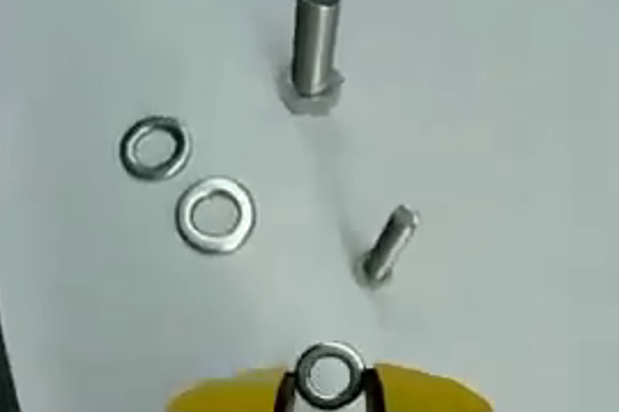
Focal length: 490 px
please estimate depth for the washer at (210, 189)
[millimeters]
Measured from the camera, the washer at (210, 189) is 224 millimeters away.

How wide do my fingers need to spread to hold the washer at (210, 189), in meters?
The estimated width of the washer at (210, 189) is 0.036 meters.

